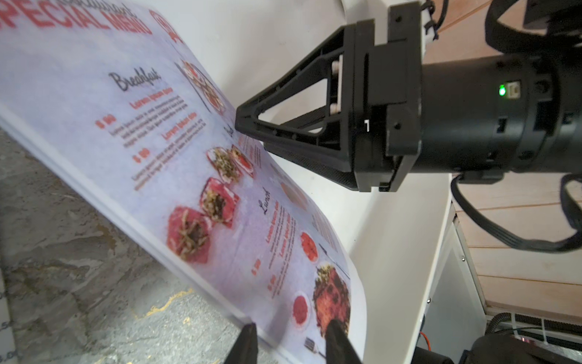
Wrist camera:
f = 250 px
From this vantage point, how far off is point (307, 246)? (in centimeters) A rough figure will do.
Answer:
14 centimeters.
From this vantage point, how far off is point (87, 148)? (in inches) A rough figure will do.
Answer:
3 inches.
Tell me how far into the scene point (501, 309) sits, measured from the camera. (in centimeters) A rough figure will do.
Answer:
47 centimeters.
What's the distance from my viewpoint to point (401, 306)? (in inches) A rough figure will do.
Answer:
8 inches.
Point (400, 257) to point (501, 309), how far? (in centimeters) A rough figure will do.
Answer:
42 centimeters.
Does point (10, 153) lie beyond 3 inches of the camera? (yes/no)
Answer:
Yes.
